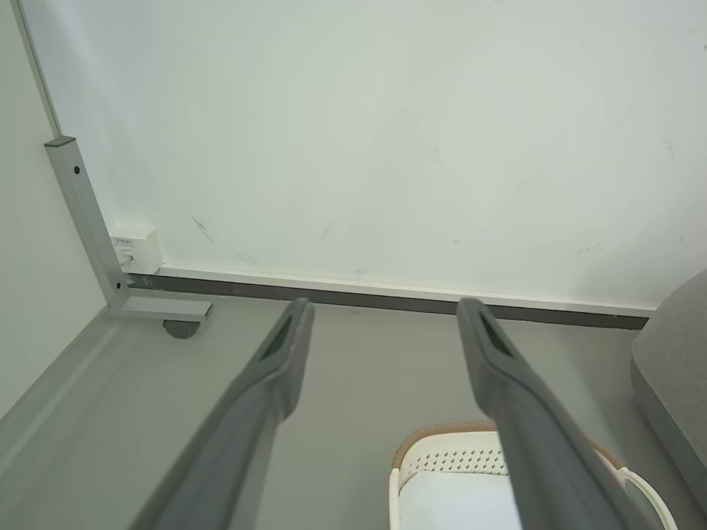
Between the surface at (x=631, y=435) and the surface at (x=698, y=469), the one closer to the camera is the surface at (x=698, y=469).
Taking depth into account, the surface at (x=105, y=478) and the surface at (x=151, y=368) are 8.3 inches apart.
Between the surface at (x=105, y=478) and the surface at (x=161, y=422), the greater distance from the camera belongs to the surface at (x=161, y=422).
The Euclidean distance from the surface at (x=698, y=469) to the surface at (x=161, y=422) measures 33.0 inches.
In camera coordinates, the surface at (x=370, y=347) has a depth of 30.2 inches.
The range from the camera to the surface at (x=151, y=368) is 27.3 inches.
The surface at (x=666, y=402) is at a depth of 20.8 inches.
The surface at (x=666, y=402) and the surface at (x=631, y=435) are 4.6 inches apart.
